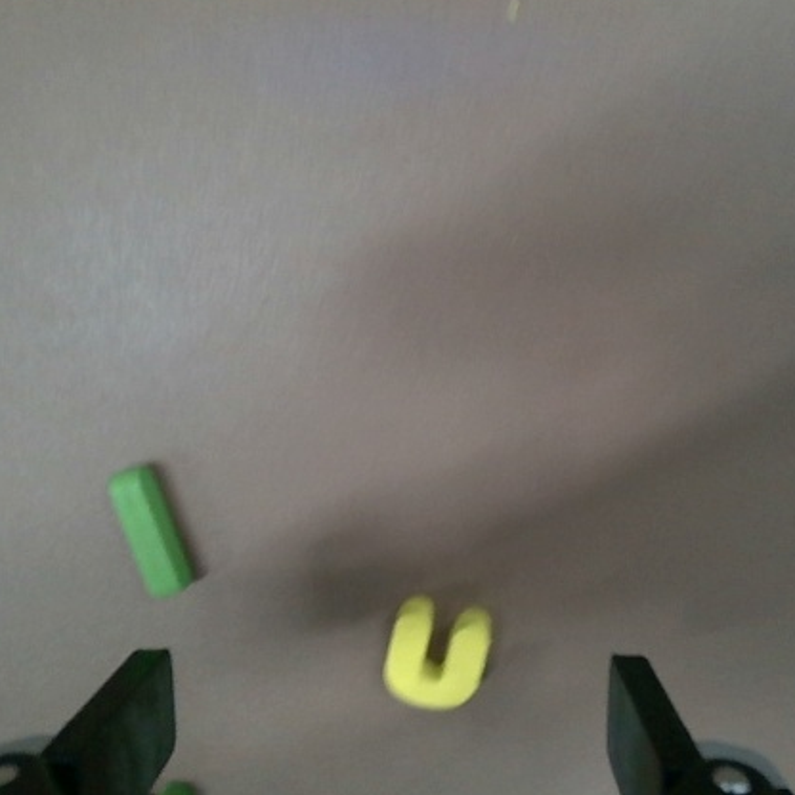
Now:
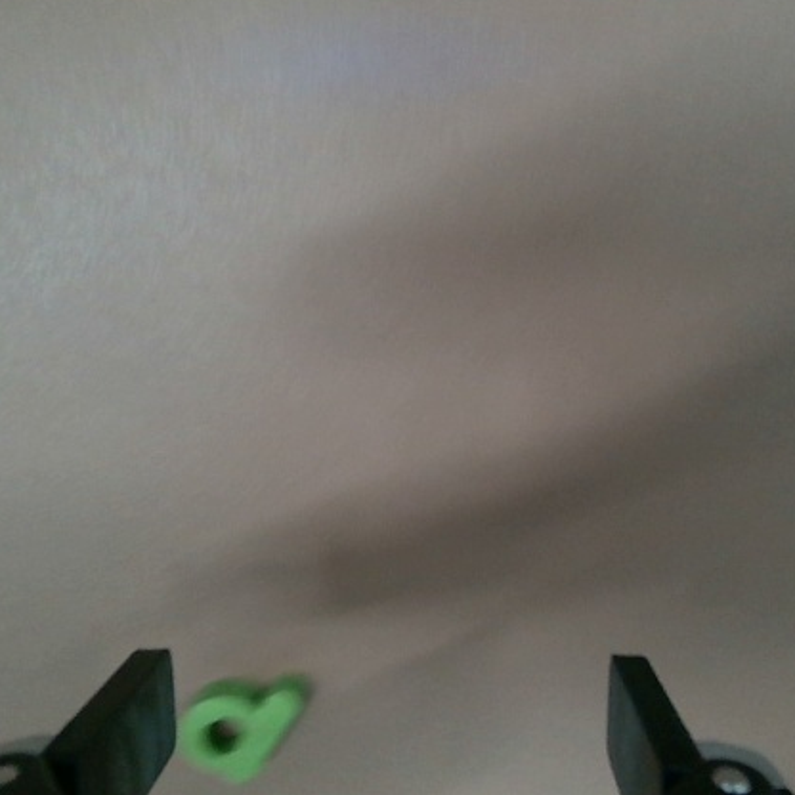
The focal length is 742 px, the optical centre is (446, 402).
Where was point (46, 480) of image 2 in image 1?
out of view
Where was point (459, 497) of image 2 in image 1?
[313, 612]
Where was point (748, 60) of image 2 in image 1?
[544, 168]
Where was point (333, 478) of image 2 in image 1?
[188, 599]
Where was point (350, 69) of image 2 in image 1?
[159, 210]
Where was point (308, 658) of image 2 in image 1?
[185, 775]
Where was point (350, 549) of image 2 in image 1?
[213, 666]
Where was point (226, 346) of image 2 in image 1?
[73, 478]
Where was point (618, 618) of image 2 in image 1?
[488, 725]
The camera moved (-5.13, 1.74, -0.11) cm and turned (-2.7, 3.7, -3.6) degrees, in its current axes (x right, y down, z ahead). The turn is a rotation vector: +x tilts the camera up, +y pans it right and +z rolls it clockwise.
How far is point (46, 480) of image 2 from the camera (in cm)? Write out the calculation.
Match in image 1: out of view, so can't triangulate
Depth by eye ≈ 18.4 cm
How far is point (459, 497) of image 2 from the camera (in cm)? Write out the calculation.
Match in image 1: (313, 612)
Lens distortion: small
With the camera's turn undone = (313, 612) rotated by (2.7, -3.7, 3.6) degrees = (253, 567)
Parallax in x = 253 − 459 = -206 px
Pixels from centre = 253 − 446 = -193 px
Depth = (focal length × move right − pixels from centre × move ahead) / parallax = (742 × (-5.13) − (-193) × (-0.11)) / (-206) = (-3806.46 − 21.23) / (-206) = -3827.69 / (-206) = 18.6 cm
